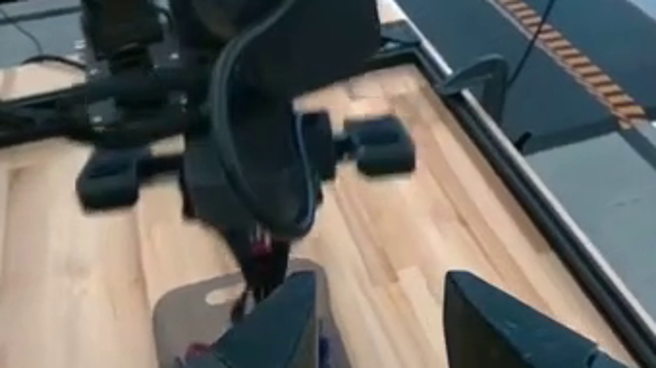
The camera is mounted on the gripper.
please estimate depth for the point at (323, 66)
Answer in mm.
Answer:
252mm.
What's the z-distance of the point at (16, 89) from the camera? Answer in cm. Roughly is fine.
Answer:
84cm.
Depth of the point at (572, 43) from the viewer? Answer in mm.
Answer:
2484mm.
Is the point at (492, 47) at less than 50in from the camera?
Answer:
No.
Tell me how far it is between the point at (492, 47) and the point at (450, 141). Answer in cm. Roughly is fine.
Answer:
186cm.
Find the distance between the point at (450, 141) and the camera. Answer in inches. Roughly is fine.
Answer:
29in.
